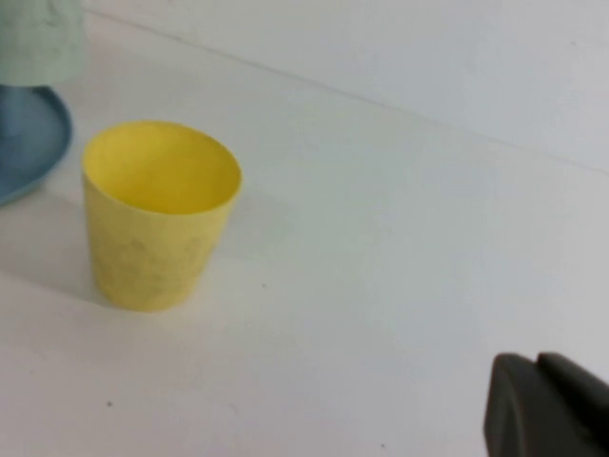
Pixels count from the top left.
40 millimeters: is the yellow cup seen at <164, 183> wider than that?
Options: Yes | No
Yes
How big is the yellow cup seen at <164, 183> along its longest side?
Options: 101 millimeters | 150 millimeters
101 millimeters
